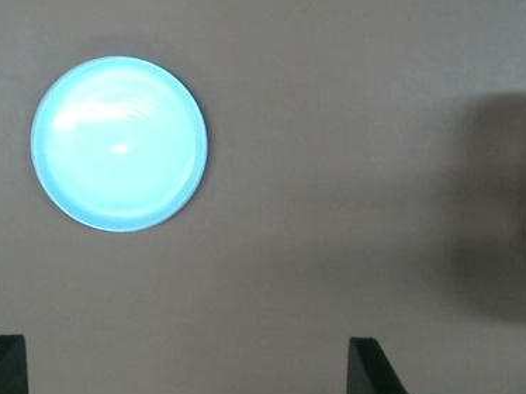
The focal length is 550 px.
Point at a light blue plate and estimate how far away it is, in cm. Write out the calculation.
Location: (118, 127)
Edges: (56, 82), (182, 207)
Size in pixels = √((182 − 56)² + (207 − 82)²) = 177 px
Actual size ≈ 18.8 cm
Depth = focal length × actual size ÷ size in pixels = 550 × 18.8 ÷ 177 = 58.4 cm
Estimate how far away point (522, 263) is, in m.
0.610
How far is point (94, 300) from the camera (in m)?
0.605
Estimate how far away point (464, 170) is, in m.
0.605
